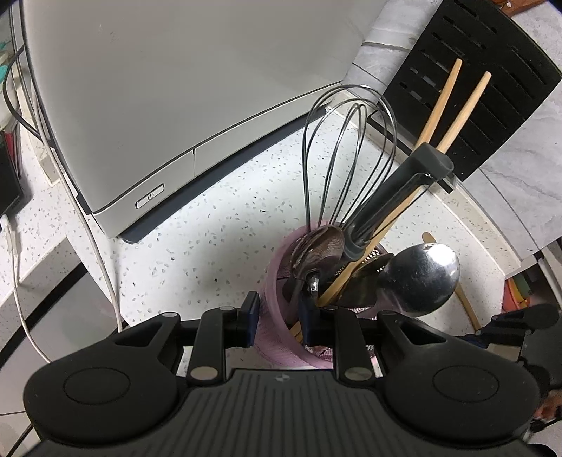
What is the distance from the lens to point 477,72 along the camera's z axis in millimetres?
189

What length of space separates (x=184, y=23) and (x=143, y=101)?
0.164 feet

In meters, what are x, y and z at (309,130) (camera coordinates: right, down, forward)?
(0.039, -0.146, 0.348)

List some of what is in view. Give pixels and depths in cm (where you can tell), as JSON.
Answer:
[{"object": "dark spoon", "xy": [319, 246]}, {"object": "pink mesh cup", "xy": [278, 277]}, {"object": "grey appliance", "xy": [158, 105], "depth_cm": 12.9}, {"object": "shiny ladle", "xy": [421, 274]}, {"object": "black slotted turner", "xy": [493, 108]}, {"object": "wire whisk", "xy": [353, 170]}]

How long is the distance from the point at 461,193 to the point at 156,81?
0.415 m

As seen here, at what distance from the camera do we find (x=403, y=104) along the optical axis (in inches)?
11.08

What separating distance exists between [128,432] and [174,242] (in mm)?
201

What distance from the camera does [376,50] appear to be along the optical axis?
0.290 meters

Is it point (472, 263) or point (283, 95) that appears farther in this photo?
point (472, 263)

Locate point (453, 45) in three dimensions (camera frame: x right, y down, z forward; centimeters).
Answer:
(19.3, -21.2, 18.6)

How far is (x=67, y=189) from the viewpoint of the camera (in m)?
0.145

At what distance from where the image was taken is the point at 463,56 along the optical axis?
18.7cm

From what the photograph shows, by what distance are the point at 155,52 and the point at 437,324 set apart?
0.357 metres

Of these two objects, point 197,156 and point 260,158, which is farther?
point 260,158

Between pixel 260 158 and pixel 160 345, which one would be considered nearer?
pixel 160 345

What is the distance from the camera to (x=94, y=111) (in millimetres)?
94

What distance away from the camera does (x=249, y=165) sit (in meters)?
0.285

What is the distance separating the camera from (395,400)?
0.047 m
